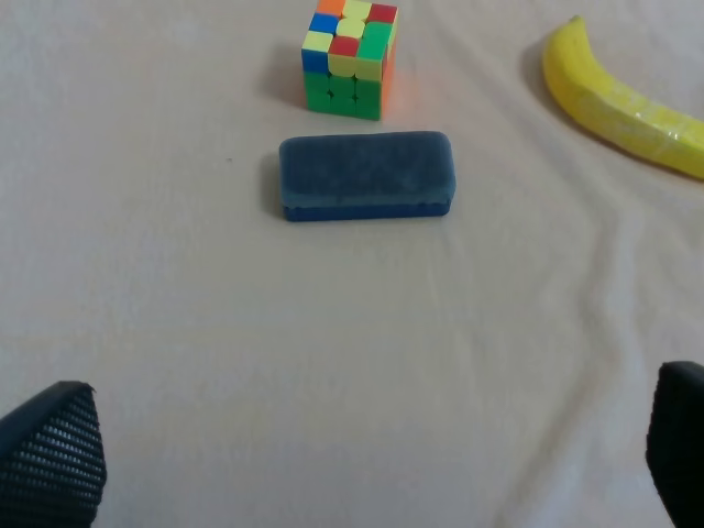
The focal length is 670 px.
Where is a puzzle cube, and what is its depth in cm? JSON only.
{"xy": [348, 54], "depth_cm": 44.8}
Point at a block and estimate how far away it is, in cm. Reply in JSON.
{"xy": [323, 22], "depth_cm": 46.2}
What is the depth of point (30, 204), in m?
0.45
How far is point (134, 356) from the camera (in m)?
0.39
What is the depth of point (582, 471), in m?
0.36
